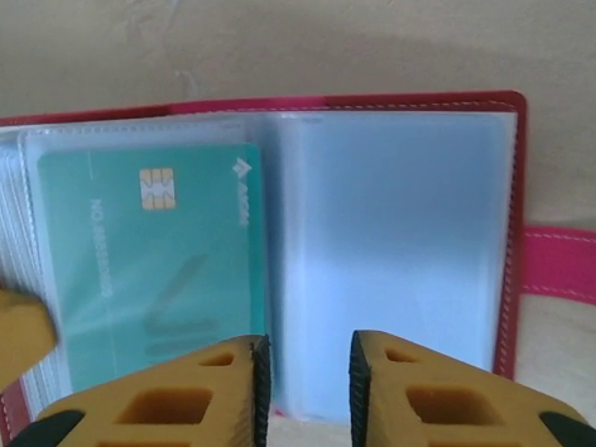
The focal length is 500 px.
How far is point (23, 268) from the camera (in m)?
0.126
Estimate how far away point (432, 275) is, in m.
0.126
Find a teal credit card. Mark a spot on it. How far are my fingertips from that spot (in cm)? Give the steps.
Where the fingertips would meet: pixel (311, 355), depth ≈ 9.4 cm
Teal credit card: pixel (154, 258), depth ≈ 12.6 cm
Ahead = object depth - fingertip depth = 12.6 - 9.4 = 3.2 cm
Right of the fingertips ≈ -3.9 cm
Down from the fingertips ≈ -1.3 cm
Total distance = sqrt(ahead^2 + right^2 + down^2) = sqrt(3.2^2 + (-3.9)^2 + (-1.3)^2) = 5.2 cm
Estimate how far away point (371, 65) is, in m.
0.172
